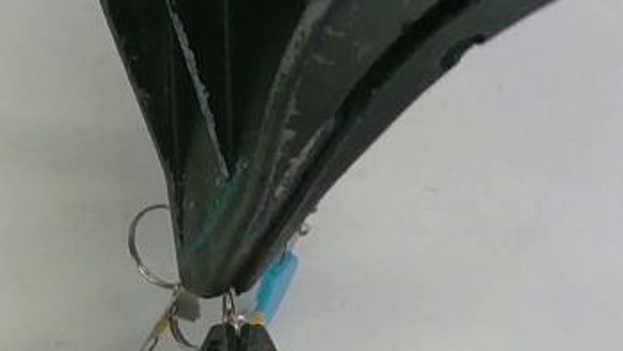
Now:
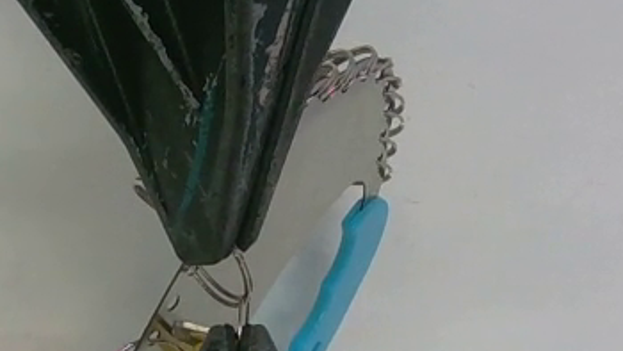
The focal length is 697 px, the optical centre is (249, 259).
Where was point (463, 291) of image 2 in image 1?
[463, 276]
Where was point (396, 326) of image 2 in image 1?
[399, 302]
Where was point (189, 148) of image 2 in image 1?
moved
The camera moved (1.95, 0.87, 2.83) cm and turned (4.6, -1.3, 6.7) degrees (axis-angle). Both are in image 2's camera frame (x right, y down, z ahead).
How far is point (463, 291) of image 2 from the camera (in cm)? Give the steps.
Same point in image 1: (463, 276)
Lens distortion: small
Corrected for the turn = (463, 276) rotated by (-4.6, 1.3, -6.7) degrees = (485, 306)
Shift in x = 485 - 463 = 22 px
Pixels from centre = 485 - 249 = 236 px
Depth = (focal length * move right - pixels from centre * move ahead) / shift = (697 * 1.95 - 236 * 2.83) / 22 = (1359.15 - 667.88) / 22 = 691.27 / 22 = 31.4 cm
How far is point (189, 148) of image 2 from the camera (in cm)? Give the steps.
Same point in image 1: it moved, so can't triangulate
Estimated depth: about 12.6 cm
